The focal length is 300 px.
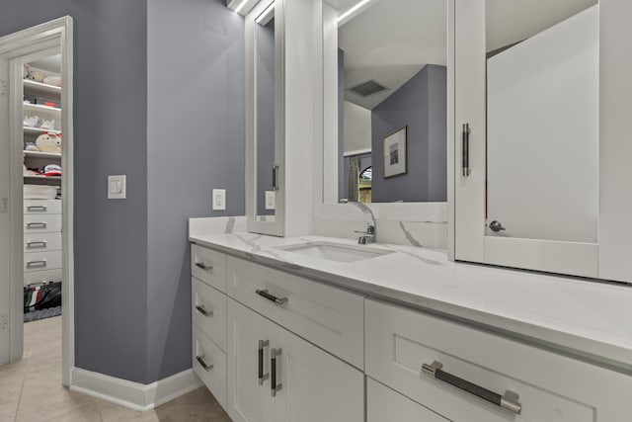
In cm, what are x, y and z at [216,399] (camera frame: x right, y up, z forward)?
(-49, -93, 150)

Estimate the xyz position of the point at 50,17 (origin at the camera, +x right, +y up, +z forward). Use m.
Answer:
(-1.53, 1.12, 1.76)

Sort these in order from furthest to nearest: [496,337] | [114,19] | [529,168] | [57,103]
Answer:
[57,103] → [114,19] → [529,168] → [496,337]

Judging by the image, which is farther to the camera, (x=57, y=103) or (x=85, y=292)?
(x=57, y=103)

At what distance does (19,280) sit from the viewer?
203 cm

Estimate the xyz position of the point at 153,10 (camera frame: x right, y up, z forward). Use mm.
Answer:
(-826, 1019, 1551)

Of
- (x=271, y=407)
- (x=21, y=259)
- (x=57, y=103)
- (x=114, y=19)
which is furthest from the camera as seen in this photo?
(x=57, y=103)

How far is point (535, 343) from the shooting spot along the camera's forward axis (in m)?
0.46

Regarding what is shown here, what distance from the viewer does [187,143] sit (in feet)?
5.60

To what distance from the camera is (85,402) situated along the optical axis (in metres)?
1.59

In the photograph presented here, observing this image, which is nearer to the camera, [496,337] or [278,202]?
[496,337]

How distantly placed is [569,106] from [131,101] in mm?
1803

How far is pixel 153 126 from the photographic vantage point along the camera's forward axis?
1562mm

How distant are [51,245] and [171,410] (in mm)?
2629

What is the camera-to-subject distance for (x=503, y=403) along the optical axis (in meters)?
0.48

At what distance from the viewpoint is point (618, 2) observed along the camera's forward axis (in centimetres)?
65

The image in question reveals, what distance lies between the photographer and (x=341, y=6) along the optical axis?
1594mm

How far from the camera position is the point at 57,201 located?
3148 mm

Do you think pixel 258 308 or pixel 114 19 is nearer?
pixel 258 308

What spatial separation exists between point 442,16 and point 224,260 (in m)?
1.33

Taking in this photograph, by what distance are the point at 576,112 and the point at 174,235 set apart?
171 centimetres

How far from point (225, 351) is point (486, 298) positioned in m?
1.14

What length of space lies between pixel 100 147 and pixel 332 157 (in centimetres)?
126
